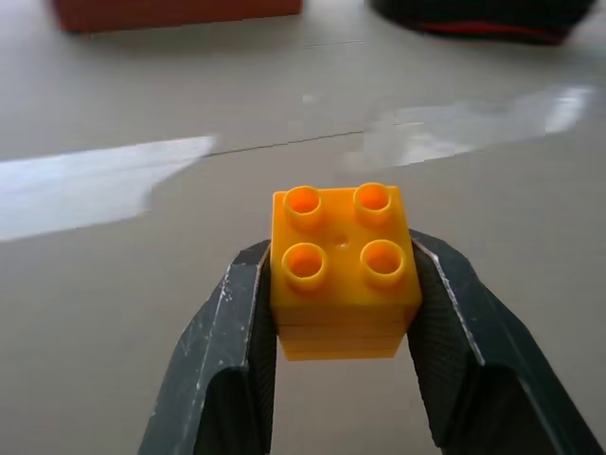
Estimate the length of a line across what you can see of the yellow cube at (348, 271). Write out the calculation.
Physical span: about 3.1 cm
Endpoints: (272, 275), (416, 269)
Span in the image = sqrt((416 - 272)^2 + (275 - 269)^2) = 144 px
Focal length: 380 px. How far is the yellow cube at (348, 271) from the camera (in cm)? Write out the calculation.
Distance from the camera = focal length * physical span / span in the image = 380 * 3.1 / 144 = 8.2 cm
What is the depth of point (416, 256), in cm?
8.4
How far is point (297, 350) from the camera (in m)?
0.092
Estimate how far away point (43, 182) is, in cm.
19.4
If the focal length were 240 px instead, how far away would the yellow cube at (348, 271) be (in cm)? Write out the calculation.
Distance from the camera = focal length * physical span / span in the image = 240 * 3.1 / 144 = 5.2 cm
